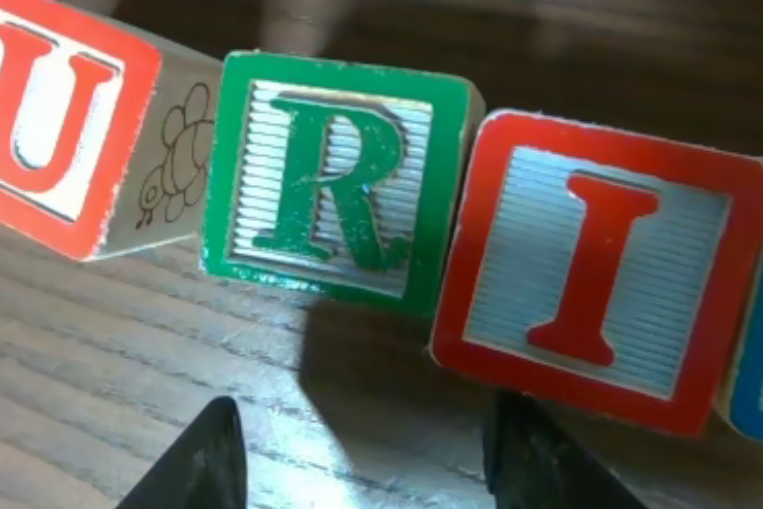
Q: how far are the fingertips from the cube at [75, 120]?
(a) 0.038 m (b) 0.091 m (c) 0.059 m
c
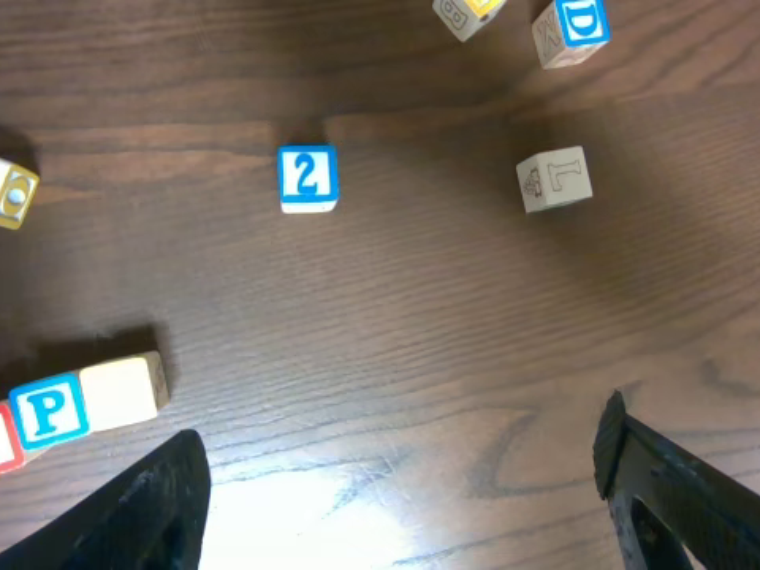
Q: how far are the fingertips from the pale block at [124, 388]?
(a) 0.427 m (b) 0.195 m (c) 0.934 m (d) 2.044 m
b
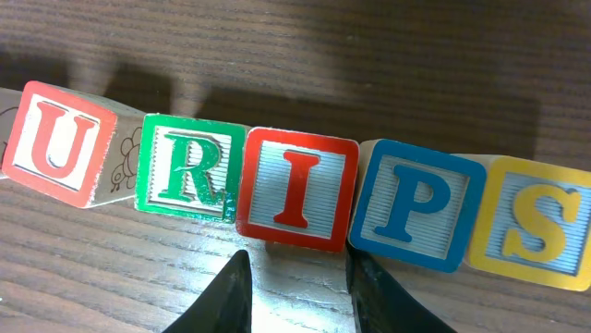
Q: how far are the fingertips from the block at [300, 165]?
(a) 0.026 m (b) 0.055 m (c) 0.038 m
c
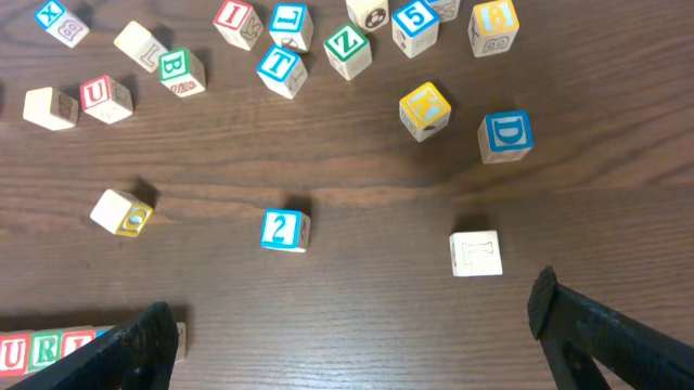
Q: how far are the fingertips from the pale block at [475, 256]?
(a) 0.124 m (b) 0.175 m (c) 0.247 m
b
